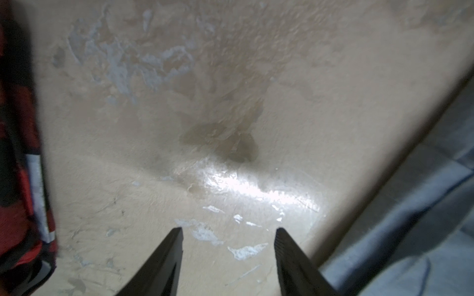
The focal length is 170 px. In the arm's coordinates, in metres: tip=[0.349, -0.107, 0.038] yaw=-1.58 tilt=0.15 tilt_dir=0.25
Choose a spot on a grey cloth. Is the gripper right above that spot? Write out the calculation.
Grey cloth: pixel (404, 252)
Where the gripper would land: (227, 207)
Error right in the picture: about 0.119 m
Error up in the picture: about -0.022 m
Picture right, in the arm's axes = (cos(yaw), sin(yaw)) = (cos(-1.58), sin(-1.58)) = (-0.009, -1.000)
Picture up, in the arm's axes = (-sin(yaw), cos(yaw)) = (1.000, -0.009)
Move = error right * picture right + error up * picture up = 0.119 * (-0.009, -1.000) + (-0.022) * (1.000, -0.009) = (-0.023, -0.119) m
New position = tip + move = (0.349, -0.107) + (-0.023, -0.119) = (0.326, -0.226) m
Distance to move = sqrt((-0.023)^2 + (-0.119)^2) = 0.121 m
Lined up (within 0.02 m)? 0.121 >= 0.02, so no
